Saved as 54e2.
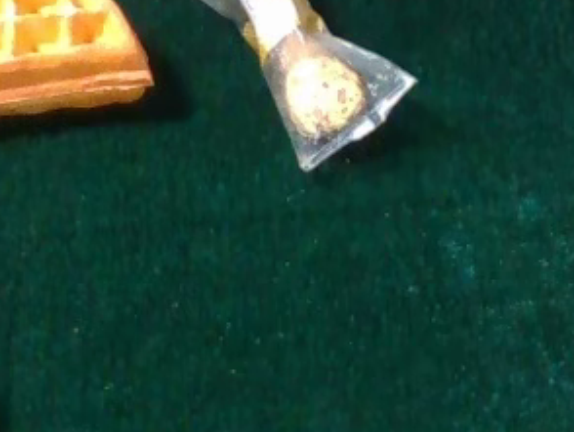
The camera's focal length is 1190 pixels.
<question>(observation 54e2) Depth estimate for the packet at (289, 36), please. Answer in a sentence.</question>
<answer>The depth of the packet at (289, 36) is 0.483 m.</answer>
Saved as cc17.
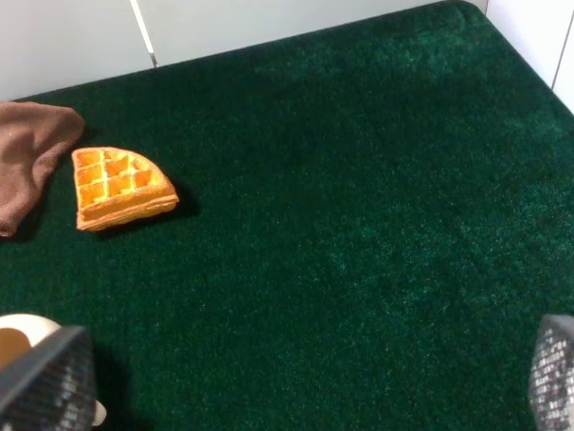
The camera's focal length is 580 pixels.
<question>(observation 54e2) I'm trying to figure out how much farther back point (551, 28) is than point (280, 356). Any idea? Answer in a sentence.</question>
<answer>Seen from the camera, point (551, 28) lies further off than point (280, 356) by about 0.095 m.</answer>
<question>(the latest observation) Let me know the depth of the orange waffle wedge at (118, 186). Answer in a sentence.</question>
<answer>The estimated depth of the orange waffle wedge at (118, 186) from the camera is 0.495 m.</answer>
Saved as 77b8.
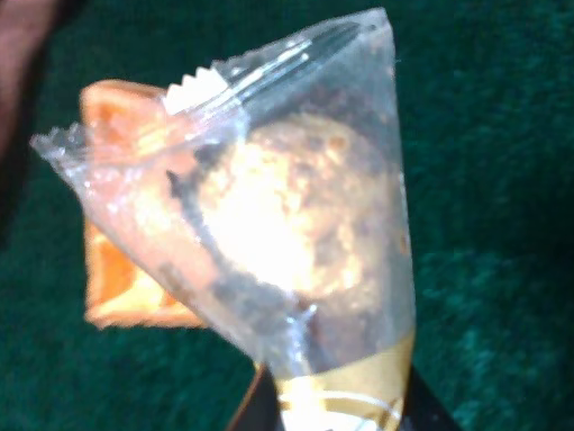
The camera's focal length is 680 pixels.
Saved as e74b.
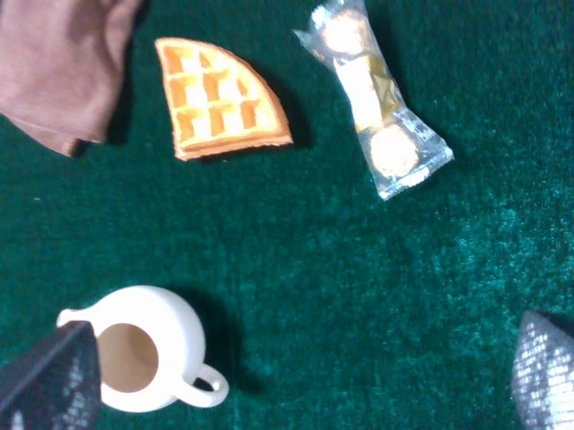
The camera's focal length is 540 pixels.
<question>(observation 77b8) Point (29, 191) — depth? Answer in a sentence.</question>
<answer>Looking through the camera, point (29, 191) is about 0.267 m away.</answer>
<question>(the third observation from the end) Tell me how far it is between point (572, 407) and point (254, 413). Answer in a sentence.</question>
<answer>Point (254, 413) lies at a distance from point (572, 407) of about 0.314 m.</answer>
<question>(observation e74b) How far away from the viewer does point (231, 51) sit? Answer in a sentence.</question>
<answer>The distance between the lens and point (231, 51) is 0.408 m.</answer>
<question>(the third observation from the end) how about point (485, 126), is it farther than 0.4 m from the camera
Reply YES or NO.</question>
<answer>YES.</answer>
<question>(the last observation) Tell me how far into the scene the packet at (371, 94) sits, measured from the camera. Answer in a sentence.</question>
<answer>Along the camera's viewing axis, the packet at (371, 94) is 0.356 m out.</answer>
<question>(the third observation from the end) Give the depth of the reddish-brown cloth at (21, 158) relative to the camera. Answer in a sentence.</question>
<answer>From where the picture was taken, the reddish-brown cloth at (21, 158) is about 0.546 m away.</answer>
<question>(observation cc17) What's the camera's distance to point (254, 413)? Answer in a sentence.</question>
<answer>From where the picture was taken, point (254, 413) is about 0.387 m away.</answer>
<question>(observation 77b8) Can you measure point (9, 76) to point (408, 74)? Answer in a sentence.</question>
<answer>The distance of point (9, 76) from point (408, 74) is about 0.145 m.</answer>
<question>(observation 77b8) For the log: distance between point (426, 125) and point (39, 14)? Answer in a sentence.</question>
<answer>The segment joining point (426, 125) and point (39, 14) has a length of 0.146 m.</answer>
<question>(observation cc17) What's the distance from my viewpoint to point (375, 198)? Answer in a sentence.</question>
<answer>Point (375, 198) lies at roughly 0.496 m from the camera.</answer>
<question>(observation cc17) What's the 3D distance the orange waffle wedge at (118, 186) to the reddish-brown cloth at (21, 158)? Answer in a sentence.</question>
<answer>In the real scene, the orange waffle wedge at (118, 186) and the reddish-brown cloth at (21, 158) are separated by 0.119 m, point to point.</answer>
